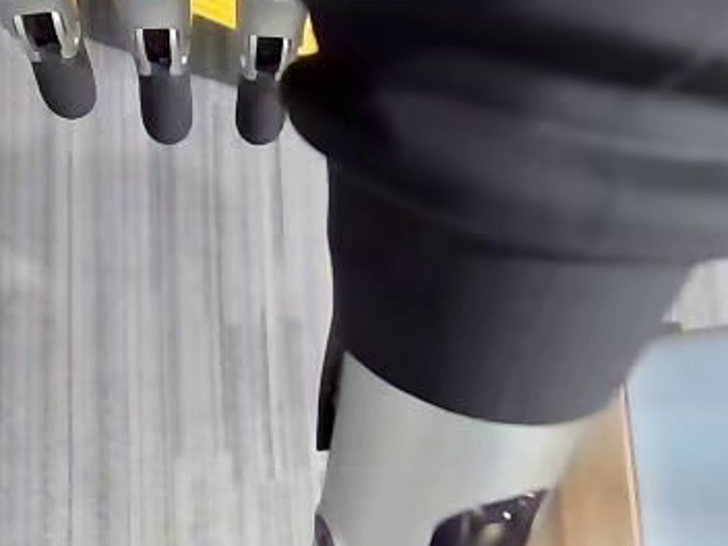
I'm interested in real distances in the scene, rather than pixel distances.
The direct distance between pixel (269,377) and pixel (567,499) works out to 65.1 centimeters.
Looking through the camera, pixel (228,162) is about 70.9 centimeters away.
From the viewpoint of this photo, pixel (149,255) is 62.8 centimeters away.
